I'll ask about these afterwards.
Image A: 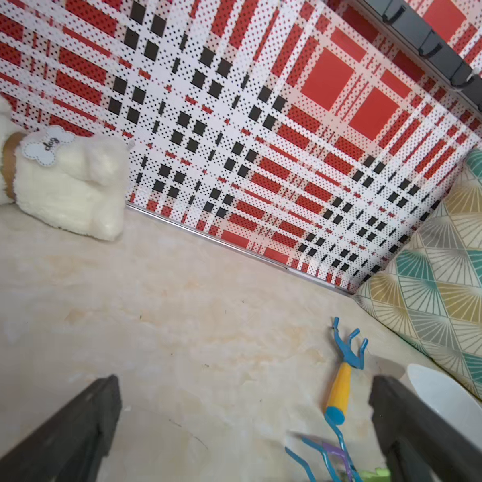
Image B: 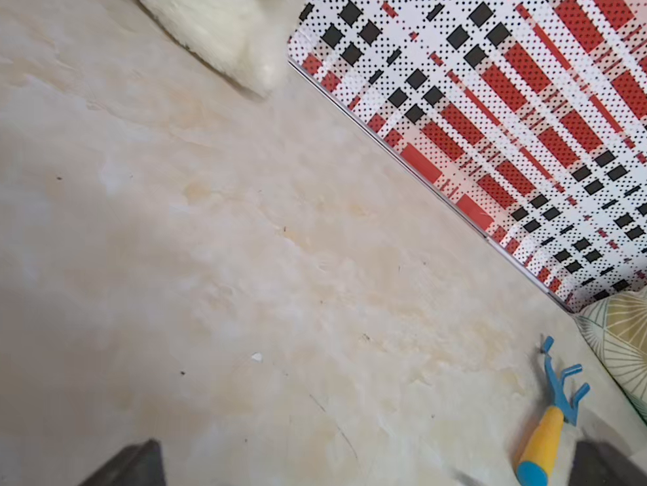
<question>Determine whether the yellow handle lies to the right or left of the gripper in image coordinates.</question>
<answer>right</answer>
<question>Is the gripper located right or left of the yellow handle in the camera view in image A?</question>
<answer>left</answer>
